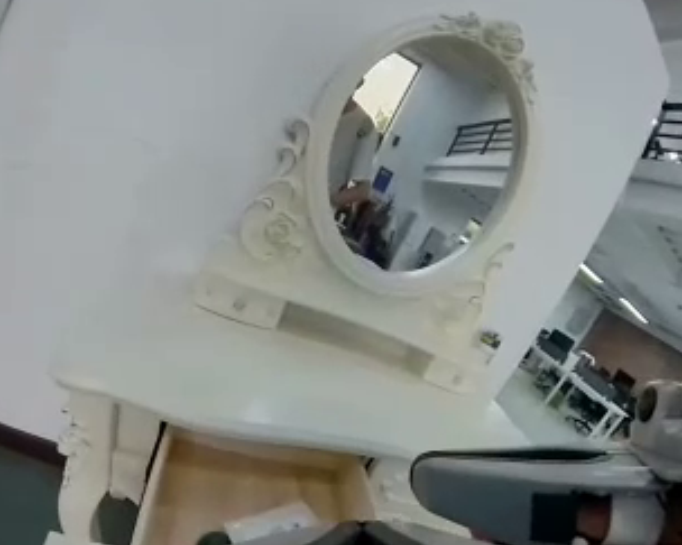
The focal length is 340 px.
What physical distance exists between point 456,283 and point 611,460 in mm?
776

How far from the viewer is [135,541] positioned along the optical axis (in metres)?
0.226

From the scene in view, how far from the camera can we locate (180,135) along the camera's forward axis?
67.6 centimetres

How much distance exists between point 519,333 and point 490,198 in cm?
42.2

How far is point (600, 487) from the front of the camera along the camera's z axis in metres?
0.081

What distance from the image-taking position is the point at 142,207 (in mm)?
687

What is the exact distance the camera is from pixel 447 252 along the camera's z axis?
868 mm

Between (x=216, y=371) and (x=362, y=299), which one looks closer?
(x=216, y=371)

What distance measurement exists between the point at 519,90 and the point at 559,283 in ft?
1.871

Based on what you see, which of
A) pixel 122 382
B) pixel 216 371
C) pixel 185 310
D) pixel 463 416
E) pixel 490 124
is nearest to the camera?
pixel 122 382

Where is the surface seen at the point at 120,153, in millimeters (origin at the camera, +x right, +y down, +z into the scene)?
(-453, -267, 657)

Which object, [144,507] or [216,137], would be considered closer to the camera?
[144,507]

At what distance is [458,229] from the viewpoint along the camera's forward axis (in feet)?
2.823

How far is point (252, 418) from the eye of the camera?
401 millimetres

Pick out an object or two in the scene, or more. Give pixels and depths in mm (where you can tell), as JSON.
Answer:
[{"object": "oval mirror", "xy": [425, 149]}, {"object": "drawer", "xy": [227, 485], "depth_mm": 419}]

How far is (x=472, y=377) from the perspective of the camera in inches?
31.51

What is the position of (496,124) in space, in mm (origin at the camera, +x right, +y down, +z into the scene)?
(381, -388, 815)

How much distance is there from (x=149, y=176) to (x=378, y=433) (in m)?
0.677
